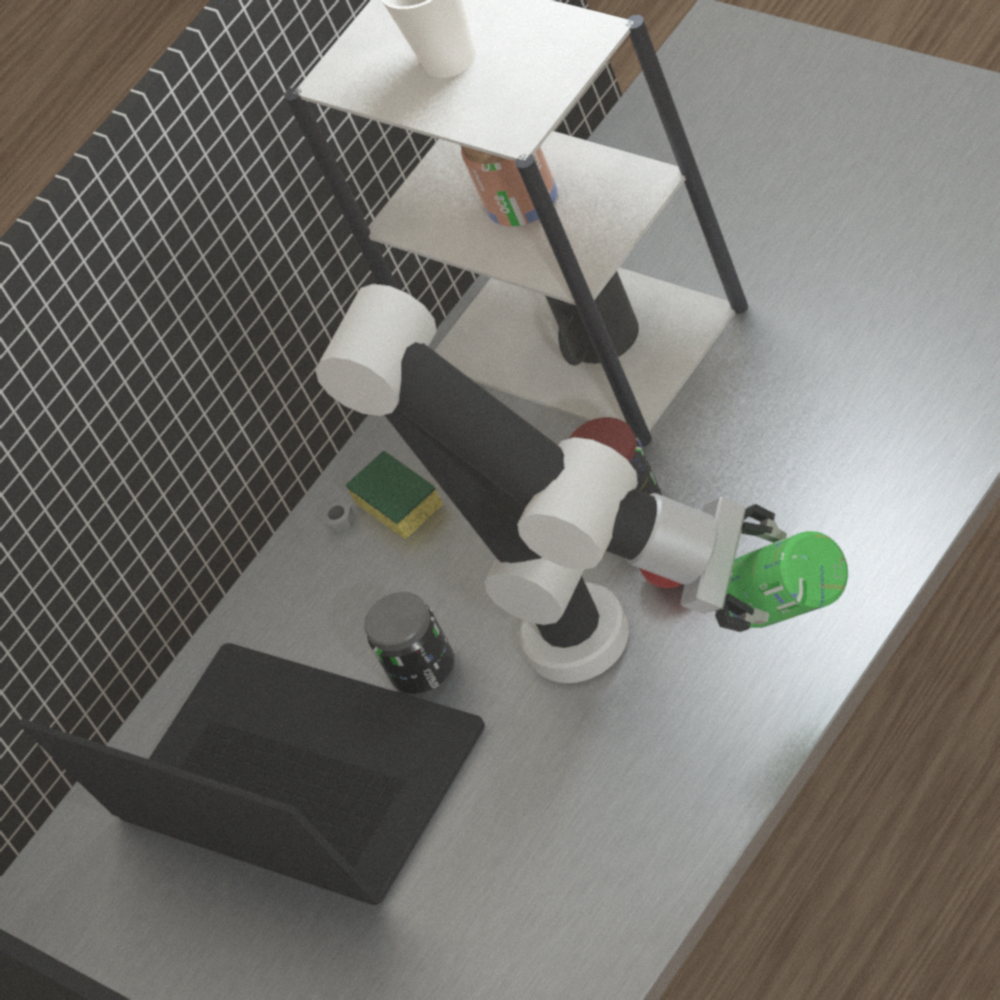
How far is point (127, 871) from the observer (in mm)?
3397

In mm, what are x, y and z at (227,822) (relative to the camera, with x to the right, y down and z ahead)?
(-281, 333, 3236)

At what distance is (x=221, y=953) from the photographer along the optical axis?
10.796 ft

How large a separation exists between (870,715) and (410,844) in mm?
1191

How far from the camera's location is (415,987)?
10.465 feet

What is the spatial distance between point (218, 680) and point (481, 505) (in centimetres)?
47.7

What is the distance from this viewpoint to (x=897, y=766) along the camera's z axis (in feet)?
13.941

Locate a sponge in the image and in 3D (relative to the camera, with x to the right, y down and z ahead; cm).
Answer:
[394, 494], at (-12.0, -0.6, 357.5)

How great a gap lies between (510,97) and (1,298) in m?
0.634

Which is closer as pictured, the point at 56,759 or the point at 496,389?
the point at 56,759

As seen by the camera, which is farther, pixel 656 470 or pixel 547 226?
pixel 656 470

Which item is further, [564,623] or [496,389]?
[496,389]

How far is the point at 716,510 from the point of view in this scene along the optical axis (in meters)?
3.105

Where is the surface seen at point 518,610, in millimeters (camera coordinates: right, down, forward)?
(19, 116, 3302)

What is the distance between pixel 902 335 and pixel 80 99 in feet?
8.286

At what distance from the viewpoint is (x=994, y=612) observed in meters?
4.359

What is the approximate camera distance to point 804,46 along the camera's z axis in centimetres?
388.2

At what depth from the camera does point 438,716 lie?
3.384 metres
